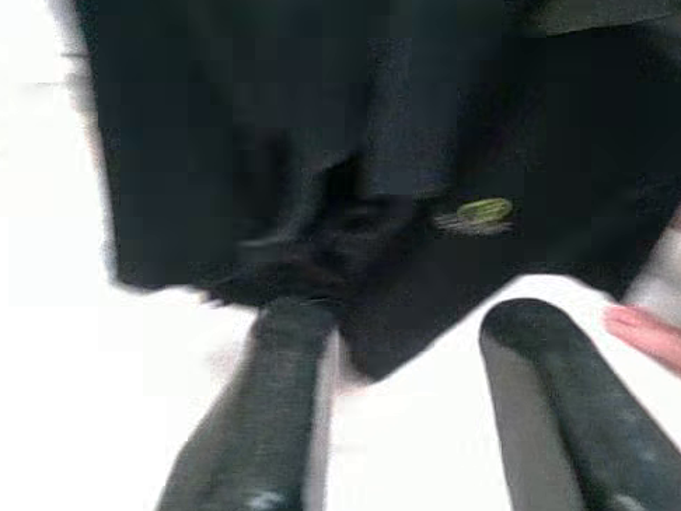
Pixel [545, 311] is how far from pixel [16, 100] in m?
1.115
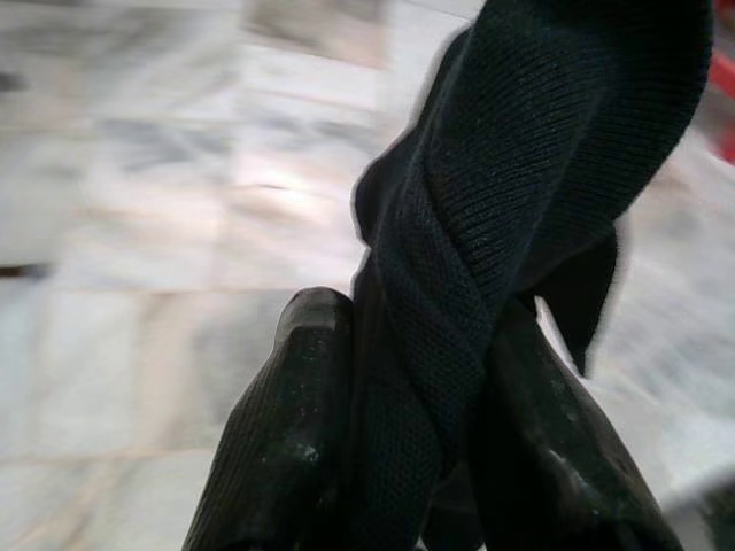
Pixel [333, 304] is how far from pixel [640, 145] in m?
0.051
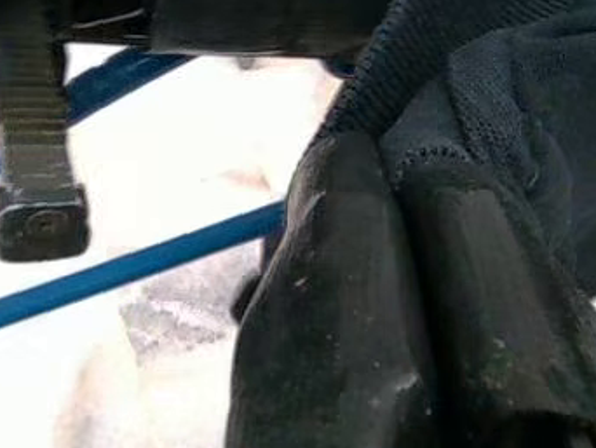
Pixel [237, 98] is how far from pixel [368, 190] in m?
0.888
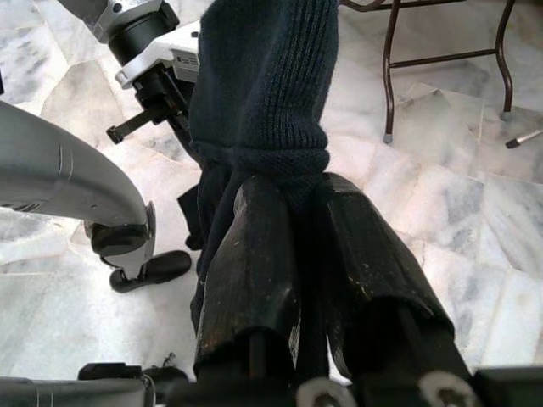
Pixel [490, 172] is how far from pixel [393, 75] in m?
0.435
